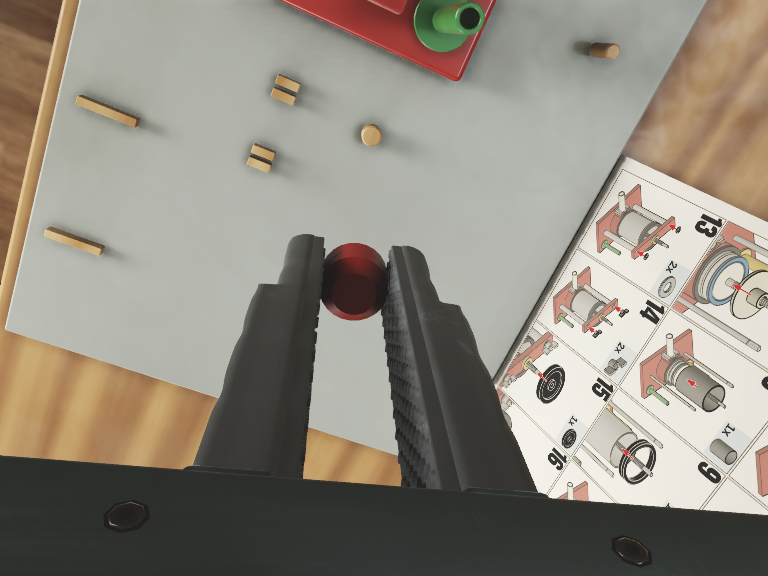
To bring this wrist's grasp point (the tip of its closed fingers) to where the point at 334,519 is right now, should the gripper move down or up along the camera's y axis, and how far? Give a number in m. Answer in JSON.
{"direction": "down", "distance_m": 0.032}

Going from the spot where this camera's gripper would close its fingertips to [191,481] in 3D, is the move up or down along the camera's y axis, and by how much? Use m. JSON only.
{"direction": "down", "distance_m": 0.028}

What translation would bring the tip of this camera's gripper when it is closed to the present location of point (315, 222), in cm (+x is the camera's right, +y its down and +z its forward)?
(-4.1, -4.4, 25.3)

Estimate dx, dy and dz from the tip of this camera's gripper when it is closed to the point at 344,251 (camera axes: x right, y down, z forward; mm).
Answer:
(-2, -7, -11)

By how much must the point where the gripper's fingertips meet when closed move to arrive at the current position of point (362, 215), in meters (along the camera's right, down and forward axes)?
(-0.006, -0.049, 0.253)

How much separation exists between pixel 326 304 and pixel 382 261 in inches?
0.93

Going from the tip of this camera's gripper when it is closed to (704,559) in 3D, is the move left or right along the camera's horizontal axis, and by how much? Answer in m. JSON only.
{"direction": "right", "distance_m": 0.049}

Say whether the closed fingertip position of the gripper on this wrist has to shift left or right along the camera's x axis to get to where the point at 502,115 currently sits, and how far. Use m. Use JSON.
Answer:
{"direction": "right", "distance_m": 0.094}

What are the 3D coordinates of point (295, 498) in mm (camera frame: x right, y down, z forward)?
(-11, 25, 74)

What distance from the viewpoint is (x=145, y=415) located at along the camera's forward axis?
532mm

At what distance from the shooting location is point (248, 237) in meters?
0.462

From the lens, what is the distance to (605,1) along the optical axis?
412 mm

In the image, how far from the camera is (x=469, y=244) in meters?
0.474

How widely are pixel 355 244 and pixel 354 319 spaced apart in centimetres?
2.5

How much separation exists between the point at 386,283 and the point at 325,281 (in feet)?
0.063

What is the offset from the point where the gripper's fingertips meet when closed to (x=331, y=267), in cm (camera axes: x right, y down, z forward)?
(-0.6, -0.2, -1.6)

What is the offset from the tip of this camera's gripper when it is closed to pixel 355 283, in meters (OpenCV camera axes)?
(0.001, 0.003, -0.017)

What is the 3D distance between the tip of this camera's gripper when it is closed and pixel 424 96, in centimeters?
25.9

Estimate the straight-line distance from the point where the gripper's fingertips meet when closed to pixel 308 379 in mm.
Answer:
91

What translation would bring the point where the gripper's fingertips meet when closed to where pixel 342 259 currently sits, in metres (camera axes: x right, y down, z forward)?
(-0.003, -0.004, -0.017)
